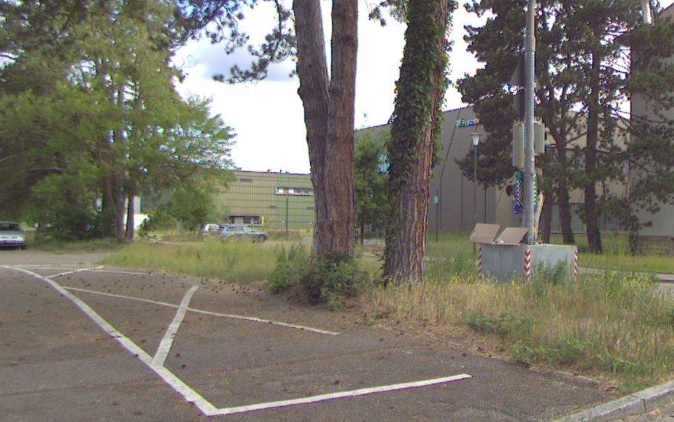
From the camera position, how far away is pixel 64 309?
10.5 meters

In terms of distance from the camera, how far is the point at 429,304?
976 centimetres

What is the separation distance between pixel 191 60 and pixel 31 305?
117 feet

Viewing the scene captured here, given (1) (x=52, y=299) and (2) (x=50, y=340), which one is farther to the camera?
(1) (x=52, y=299)

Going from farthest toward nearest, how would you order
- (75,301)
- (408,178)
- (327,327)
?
1. (408,178)
2. (75,301)
3. (327,327)

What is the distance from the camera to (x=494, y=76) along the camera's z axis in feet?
119

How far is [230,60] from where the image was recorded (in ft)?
58.7

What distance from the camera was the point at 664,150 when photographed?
112ft

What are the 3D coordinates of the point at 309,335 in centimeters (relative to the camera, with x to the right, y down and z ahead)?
(-31, 143, 868)

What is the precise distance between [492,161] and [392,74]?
2459 cm

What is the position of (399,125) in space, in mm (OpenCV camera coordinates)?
(1089, -1402, 12226)

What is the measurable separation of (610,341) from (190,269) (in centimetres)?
1192

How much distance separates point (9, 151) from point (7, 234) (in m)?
8.61

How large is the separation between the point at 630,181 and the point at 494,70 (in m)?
9.33

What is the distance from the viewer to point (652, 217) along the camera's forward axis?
126 ft

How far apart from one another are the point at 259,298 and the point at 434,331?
13.0ft

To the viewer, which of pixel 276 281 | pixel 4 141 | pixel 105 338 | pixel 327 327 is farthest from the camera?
pixel 4 141

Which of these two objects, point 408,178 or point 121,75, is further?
point 121,75

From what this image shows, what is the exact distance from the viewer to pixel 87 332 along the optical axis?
891cm

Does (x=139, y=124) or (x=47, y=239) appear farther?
(x=139, y=124)

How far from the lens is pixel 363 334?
8735 mm

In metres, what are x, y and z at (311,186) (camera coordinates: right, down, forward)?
(-0.41, -0.41, 12.70)

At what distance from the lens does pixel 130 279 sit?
14.7m
